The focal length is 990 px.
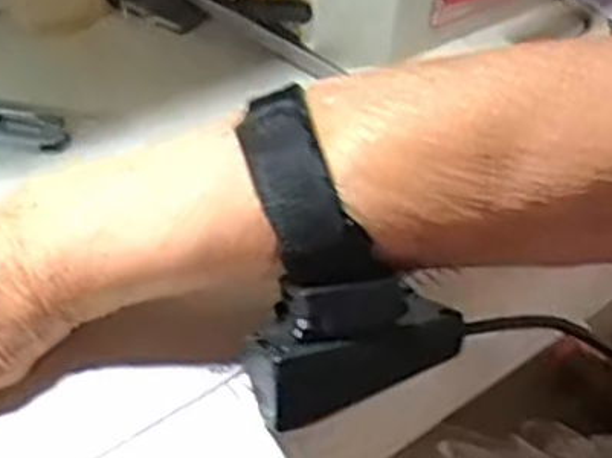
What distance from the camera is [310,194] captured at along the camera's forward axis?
295 mm

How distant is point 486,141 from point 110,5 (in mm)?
259

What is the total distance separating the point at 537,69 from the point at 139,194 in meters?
0.128

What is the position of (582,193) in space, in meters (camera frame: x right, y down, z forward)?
(0.081, -0.011, 0.289)

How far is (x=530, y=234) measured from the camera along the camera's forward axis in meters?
0.306

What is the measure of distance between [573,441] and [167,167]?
0.726 m

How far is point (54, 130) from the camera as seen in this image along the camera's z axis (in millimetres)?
416

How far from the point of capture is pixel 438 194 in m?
0.294

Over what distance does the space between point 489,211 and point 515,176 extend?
0.014 meters

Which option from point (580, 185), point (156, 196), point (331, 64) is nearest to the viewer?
point (580, 185)

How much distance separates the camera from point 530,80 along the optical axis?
29.0 cm

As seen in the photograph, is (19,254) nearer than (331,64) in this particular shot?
Yes

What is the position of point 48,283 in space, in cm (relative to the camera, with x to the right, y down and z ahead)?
(-8.0, 1.7, 31.3)

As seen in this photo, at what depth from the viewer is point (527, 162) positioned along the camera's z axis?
0.288 m

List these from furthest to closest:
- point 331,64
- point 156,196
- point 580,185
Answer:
point 331,64
point 156,196
point 580,185

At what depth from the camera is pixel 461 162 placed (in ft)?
0.956

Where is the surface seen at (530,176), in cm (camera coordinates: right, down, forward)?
(6.6, -1.5, 28.9)

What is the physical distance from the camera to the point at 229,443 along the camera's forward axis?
12.90 inches

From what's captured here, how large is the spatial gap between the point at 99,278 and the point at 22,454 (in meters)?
0.063

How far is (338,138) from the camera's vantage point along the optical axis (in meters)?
0.298

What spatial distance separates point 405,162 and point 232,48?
0.199m

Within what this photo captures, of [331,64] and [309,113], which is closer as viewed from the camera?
[309,113]
